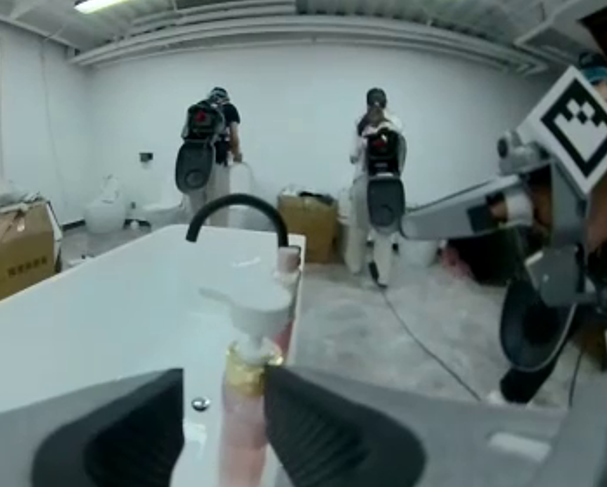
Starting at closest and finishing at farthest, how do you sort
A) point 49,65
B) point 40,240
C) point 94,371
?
point 94,371 < point 40,240 < point 49,65

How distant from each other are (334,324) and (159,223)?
2053 mm

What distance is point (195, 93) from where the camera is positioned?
8.886 ft

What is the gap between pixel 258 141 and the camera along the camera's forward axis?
2.93 meters

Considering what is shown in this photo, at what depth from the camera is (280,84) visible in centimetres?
276.1

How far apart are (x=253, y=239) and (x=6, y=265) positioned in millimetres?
1588

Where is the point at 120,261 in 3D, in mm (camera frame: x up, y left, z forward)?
(-76, 678, 823)

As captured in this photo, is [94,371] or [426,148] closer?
[94,371]

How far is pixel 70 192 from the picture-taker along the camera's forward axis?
98.02 inches

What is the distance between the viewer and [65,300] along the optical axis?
21.19 inches

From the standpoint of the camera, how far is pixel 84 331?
599 mm

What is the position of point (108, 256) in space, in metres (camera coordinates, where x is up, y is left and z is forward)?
(-0.054, 0.696, 0.772)

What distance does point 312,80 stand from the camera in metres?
2.77

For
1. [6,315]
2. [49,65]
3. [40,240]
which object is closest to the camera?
[6,315]

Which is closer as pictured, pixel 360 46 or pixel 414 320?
pixel 414 320

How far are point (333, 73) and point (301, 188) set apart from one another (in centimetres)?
137.9

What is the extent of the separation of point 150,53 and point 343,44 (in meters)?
2.37

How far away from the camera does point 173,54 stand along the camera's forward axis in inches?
99.89

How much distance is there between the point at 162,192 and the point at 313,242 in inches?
73.07

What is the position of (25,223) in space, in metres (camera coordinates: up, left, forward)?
(0.125, 1.804, 1.089)

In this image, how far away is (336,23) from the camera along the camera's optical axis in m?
2.23

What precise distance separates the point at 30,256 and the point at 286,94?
2.97 meters
